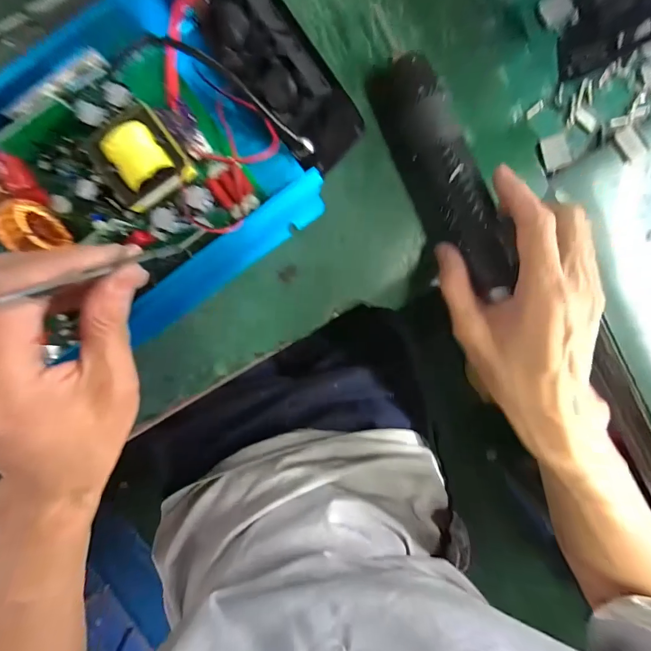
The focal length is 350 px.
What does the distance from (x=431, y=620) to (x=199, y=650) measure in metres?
0.158

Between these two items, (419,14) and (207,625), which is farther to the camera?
(207,625)

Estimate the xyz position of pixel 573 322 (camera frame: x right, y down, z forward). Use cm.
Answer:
(13.7, -0.3, 19.6)

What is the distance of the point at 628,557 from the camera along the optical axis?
10.43 inches

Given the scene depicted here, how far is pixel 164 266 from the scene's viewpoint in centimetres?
20.4

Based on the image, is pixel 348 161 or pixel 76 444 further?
pixel 348 161

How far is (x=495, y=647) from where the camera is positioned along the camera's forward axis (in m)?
0.227

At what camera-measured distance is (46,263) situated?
14.3cm

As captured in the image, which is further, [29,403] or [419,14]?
[419,14]

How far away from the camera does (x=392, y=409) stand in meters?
0.441

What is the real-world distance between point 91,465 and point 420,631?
22.5 centimetres

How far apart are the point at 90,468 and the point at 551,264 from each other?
25.8 centimetres

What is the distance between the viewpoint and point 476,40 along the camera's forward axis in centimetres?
23.5

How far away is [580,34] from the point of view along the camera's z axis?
0.690ft

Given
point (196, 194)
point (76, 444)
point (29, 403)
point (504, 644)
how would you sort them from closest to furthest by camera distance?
1. point (29, 403)
2. point (76, 444)
3. point (196, 194)
4. point (504, 644)

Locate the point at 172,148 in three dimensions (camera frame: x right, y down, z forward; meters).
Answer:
(-0.091, -0.105, 0.200)

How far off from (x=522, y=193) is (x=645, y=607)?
0.292m

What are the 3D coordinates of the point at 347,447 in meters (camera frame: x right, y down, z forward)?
(0.024, 0.134, 0.401)

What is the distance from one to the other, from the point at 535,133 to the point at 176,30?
0.822ft

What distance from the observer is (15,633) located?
197 millimetres

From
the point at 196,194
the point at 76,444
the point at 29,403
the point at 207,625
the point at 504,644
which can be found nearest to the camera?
the point at 29,403

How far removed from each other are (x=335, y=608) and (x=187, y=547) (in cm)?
18.6

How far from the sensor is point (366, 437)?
42.7cm
